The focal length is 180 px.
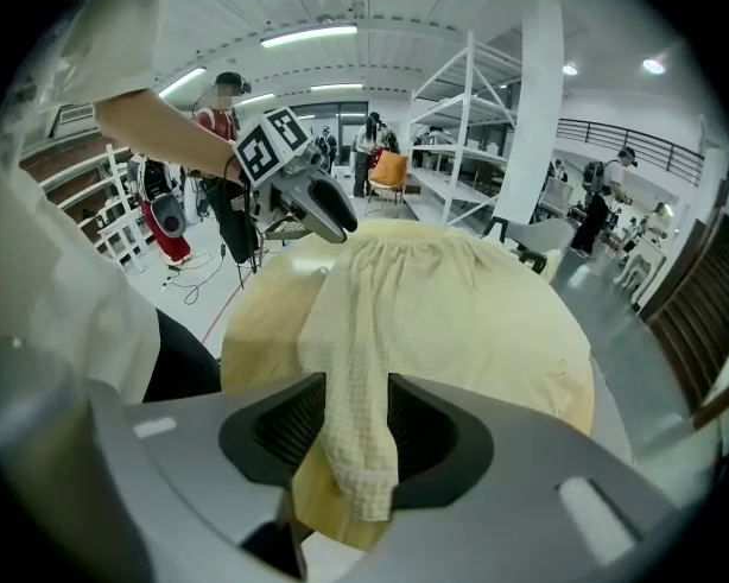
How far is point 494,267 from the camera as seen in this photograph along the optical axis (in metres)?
0.32

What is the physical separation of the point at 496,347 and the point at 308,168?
34.3 cm

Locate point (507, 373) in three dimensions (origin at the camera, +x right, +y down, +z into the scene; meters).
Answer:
(0.162, 0.093, 0.163)

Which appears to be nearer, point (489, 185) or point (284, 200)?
point (284, 200)

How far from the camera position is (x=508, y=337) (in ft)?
0.65

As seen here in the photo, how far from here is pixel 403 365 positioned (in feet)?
0.55

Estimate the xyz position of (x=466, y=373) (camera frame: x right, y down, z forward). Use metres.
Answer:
(0.104, 0.084, 0.162)

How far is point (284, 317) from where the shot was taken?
0.689 ft

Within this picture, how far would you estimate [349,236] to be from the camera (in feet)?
1.16

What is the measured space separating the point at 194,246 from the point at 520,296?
3141mm

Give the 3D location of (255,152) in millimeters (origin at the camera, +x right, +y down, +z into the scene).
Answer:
(-130, -167, 161)

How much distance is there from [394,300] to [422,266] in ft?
0.35

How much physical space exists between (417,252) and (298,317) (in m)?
0.24

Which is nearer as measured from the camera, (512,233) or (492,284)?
(492,284)

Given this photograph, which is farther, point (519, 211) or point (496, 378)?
point (519, 211)

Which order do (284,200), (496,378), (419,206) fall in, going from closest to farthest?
(496,378) → (284,200) → (419,206)

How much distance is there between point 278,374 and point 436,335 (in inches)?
6.84

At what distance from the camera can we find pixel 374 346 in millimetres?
180

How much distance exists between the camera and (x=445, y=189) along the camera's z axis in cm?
161.5

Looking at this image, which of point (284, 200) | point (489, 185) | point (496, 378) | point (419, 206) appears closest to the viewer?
point (496, 378)

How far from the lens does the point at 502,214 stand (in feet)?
4.18

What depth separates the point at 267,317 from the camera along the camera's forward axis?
0.21m

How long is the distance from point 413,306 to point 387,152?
9.257 feet
